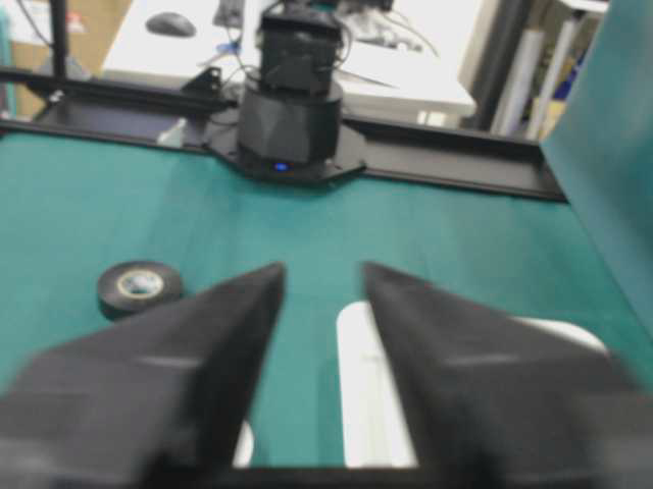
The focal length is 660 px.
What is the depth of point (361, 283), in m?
0.630
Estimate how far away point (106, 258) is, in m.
0.604
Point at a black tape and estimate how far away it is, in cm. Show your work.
Position in the image: (139, 287)
Edge pixels: (97, 298), (178, 271)
Apparent span = √((178 − 97)² + (298 − 271)²) = 85 px
Actual span ≈ 7.3 cm
Depth = focal length × actual span / apparent span = 660 × 7.3 / 85 = 56.7 cm
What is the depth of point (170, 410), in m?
0.081
